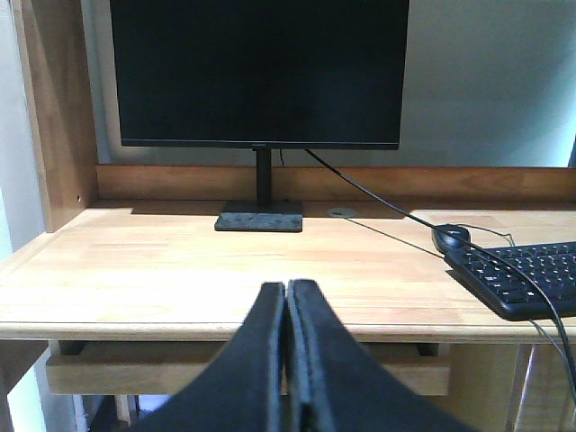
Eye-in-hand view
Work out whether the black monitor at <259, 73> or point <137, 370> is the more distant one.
The black monitor at <259, 73>.

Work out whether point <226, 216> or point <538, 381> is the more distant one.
Point <226, 216>.

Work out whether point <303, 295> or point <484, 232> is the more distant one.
Point <484, 232>.

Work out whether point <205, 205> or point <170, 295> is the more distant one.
Point <205, 205>.

